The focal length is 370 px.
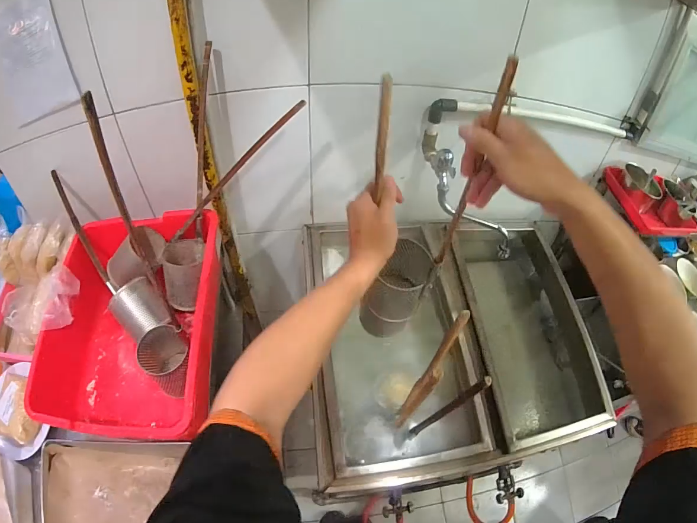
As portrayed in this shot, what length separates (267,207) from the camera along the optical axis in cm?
84.6

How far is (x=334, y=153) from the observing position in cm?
74.8

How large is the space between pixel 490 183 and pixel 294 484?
1289 mm

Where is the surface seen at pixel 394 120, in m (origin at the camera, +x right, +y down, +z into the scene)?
(0.092, -0.284, 0.694)

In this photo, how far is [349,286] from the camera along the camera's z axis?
1.449ft

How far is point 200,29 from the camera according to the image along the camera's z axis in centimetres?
48.3

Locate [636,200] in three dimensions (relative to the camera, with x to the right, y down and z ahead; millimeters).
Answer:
(825, -187, 799)

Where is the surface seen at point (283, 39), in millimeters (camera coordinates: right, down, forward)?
(-113, -389, 545)

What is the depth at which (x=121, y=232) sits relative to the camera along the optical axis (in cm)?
65.3

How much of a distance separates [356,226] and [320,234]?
0.415 meters

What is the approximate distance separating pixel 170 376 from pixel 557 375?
0.859 meters

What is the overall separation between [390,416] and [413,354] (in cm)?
14.2

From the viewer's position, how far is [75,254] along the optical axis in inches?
23.90

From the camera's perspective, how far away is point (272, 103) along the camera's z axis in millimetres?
643

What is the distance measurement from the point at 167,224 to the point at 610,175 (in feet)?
3.730

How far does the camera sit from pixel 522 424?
2.203 ft

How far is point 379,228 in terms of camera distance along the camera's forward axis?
0.453 m

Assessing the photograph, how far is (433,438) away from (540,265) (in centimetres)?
62.1
